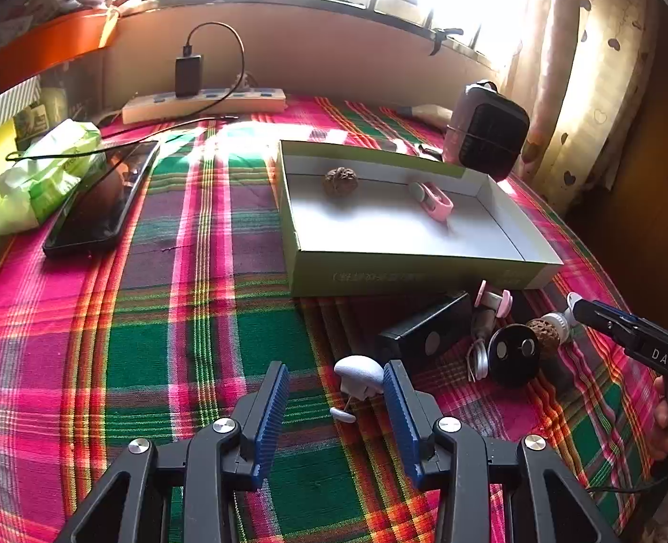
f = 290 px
Question: Which has the lower depth value, point (371, 401) or point (527, 303)?
A. point (371, 401)
B. point (527, 303)
Answer: A.

Question: Which has the lower depth value, point (489, 270) or point (212, 448)?
A. point (212, 448)
B. point (489, 270)
Answer: A.

Question: Which has the lower depth value, point (401, 241) or point (489, 199)?
A. point (401, 241)
B. point (489, 199)
Answer: A.

Question: Point (323, 55) — depth?
A. 273 millimetres
B. 483 millimetres
C. 1506 millimetres
D. 853 millimetres
Answer: B.

Question: Distance between point (527, 303) and point (371, 401) please
A. 176 millimetres
B. 101 millimetres
C. 58 millimetres
Answer: A.

